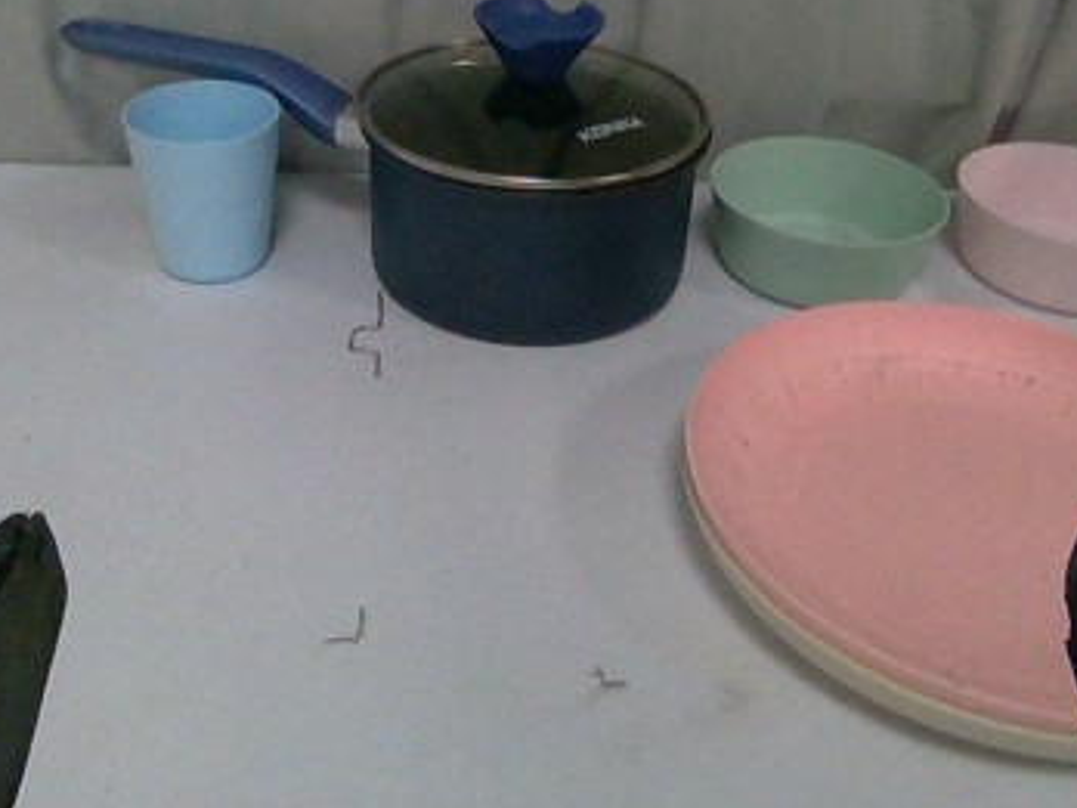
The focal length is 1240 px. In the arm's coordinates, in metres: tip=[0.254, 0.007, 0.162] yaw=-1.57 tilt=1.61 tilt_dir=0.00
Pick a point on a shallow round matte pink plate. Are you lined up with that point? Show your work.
Shallow round matte pink plate: at (905, 465)
Spot straight below the gripper: below the picture
Offset right in the picture ≈ 0.194 m
Offset up in the picture ≈ 0.323 m
Picture right, in the arm's axes = (cos(yaw), sin(yaw)) = (cos(-1.57), sin(-1.57)) = (0.001, -1.000)
Picture up, in the arm's axes = (-sin(yaw), cos(yaw)) = (1.000, 0.001)
Move = offset right × picture right + offset up × picture up = 0.194 × (0.001, -1.000) + 0.323 × (1.000, 0.001) = (0.323, -0.194) m
Goal = tip + move = (0.254, 0.007) + (0.323, -0.194) = (0.577, -0.187) m
Distance to move = √(0.323² + (-0.194)²) = 0.377 m
Lined up (within 0.02 m)? 0.377 ≥ 0.02, so no
